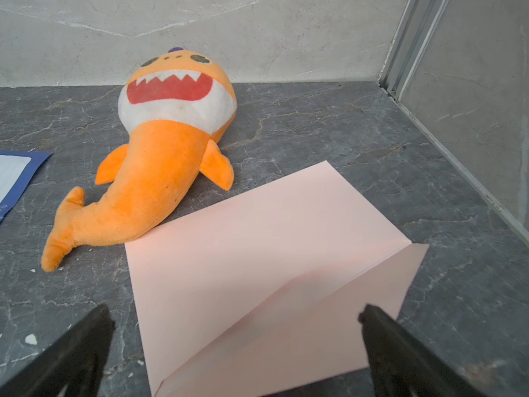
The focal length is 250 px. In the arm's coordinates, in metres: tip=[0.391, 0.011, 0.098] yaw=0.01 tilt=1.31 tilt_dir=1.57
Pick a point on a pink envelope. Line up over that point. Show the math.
Pink envelope: pixel (246, 238)
Going straight down, the gripper lands at: (240, 375)
Offset right in the image ≈ 0.004 m
Offset up in the image ≈ 0.088 m
Image right, in the arm's axes = (cos(yaw), sin(yaw)) = (cos(0.01), sin(0.01)) = (1.000, 0.010)
Image up, in the arm's axes = (-sin(yaw), cos(yaw)) = (-0.010, 1.000)
Move = offset right × image right + offset up × image up = 0.004 × (1.000, 0.010) + 0.088 × (-0.010, 1.000) = (0.003, 0.088) m
New position = tip + move = (0.391, 0.011) + (0.003, 0.088) = (0.394, 0.099) m
Length of the move = √(0.003² + 0.088²) = 0.088 m
Already lined up (within 0.02 m)? 0.088 ≥ 0.02, so no
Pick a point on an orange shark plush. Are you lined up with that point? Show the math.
Orange shark plush: pixel (147, 179)
Going straight down, the gripper lands at: (240, 375)
Offset right in the image ≈ -0.070 m
Offset up in the image ≈ 0.099 m
Image right, in the arm's axes = (cos(yaw), sin(yaw)) = (cos(0.01), sin(0.01)) = (1.000, 0.010)
Image up, in the arm's axes = (-sin(yaw), cos(yaw)) = (-0.010, 1.000)
Move = offset right × image right + offset up × image up = -0.070 × (1.000, 0.010) + 0.099 × (-0.010, 1.000) = (-0.071, 0.098) m
New position = tip + move = (0.391, 0.011) + (-0.071, 0.098) = (0.320, 0.109) m
Length of the move = √((-0.071)² + 0.098²) = 0.121 m
Lined up (within 0.02 m)? 0.121 ≥ 0.02, so no
